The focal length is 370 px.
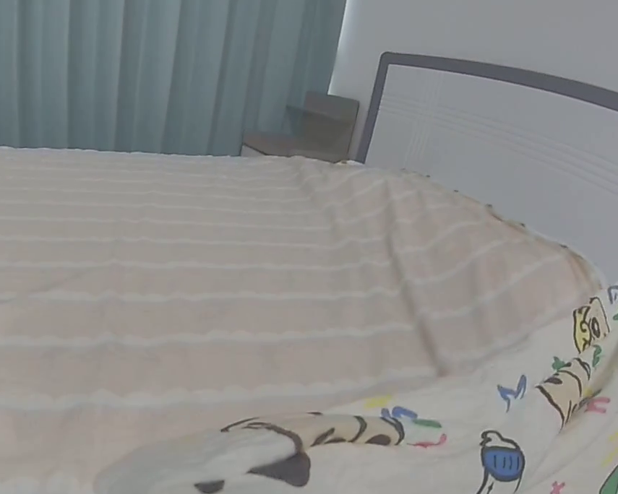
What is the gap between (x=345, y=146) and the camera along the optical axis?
4.990 ft

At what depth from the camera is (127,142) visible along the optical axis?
1288mm

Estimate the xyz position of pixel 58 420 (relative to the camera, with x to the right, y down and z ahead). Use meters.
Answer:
(-0.173, 0.131, 0.213)

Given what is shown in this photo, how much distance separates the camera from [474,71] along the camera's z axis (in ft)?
3.53

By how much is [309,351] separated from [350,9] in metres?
1.59

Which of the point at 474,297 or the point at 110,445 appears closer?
the point at 110,445

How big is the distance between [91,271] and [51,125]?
105.3 centimetres

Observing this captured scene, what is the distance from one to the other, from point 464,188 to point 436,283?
60.9 cm

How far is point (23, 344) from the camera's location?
0.26 meters

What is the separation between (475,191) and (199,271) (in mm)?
887

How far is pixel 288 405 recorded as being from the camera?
1.033 ft

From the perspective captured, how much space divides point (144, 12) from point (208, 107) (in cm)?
44.8

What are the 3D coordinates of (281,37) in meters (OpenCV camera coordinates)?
(-0.067, -0.873, 1.482)

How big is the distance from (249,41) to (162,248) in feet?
4.01

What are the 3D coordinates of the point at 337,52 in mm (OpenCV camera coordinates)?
(169, -848, 1606)

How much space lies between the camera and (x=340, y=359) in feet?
1.31

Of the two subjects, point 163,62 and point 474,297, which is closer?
point 474,297

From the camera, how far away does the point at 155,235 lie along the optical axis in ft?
1.76

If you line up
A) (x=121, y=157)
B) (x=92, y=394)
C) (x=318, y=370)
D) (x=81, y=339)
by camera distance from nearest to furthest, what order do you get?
(x=92, y=394)
(x=81, y=339)
(x=318, y=370)
(x=121, y=157)

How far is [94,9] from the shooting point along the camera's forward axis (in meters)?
1.01

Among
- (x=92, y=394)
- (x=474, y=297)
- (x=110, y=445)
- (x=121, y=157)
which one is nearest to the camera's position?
(x=110, y=445)

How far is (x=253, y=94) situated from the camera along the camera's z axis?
60.39 inches

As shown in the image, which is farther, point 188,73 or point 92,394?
point 188,73
